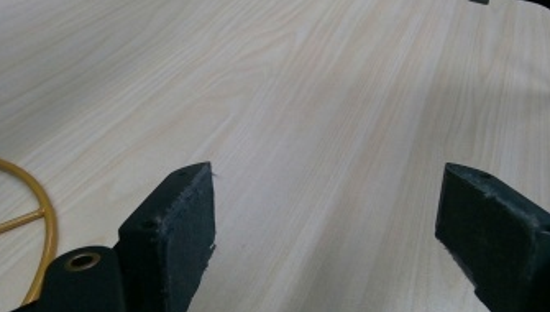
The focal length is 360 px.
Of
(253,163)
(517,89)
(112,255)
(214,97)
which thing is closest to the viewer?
(112,255)

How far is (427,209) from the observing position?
0.20 meters

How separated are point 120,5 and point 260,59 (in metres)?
0.16

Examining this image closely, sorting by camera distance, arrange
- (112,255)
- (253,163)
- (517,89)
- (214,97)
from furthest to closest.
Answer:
1. (517,89)
2. (214,97)
3. (253,163)
4. (112,255)

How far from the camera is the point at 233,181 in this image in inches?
8.41

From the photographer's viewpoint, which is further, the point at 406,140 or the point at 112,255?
the point at 406,140

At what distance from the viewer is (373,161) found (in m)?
0.23

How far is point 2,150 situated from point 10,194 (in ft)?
0.13

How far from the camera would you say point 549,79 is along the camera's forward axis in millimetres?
298

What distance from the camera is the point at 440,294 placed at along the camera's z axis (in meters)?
0.17

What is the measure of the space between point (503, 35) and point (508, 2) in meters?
0.09

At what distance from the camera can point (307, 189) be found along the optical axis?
21.1 cm

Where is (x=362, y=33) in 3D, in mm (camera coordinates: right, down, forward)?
(84, -117, 339)

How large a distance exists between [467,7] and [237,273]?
1.267 feet

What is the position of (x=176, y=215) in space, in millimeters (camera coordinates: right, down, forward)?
(-21, 13, 77)

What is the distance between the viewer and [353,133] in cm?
24.4

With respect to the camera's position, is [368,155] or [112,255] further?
[368,155]

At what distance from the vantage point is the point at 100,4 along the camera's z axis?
13.98 inches

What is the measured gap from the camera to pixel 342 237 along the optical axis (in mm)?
190

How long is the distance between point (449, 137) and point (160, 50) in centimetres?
23.8

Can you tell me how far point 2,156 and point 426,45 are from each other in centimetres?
33.9

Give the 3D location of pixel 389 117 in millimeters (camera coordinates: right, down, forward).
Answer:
(84, -28, 257)

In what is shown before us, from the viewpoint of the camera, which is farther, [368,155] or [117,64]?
[117,64]
